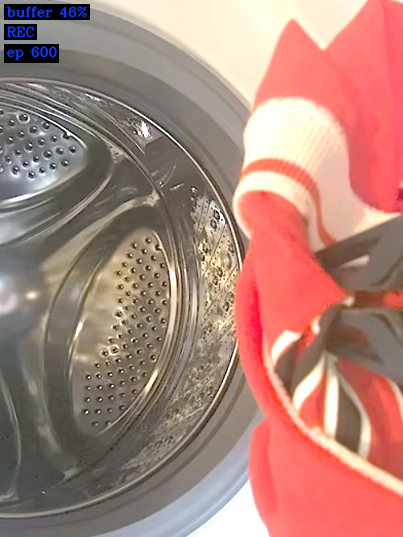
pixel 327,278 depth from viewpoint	10 centimeters
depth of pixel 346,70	12 centimeters
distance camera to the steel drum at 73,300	69 centimeters
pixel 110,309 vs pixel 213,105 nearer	pixel 213,105
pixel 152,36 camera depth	33 centimeters
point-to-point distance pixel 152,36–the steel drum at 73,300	44 centimeters
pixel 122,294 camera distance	72 centimeters
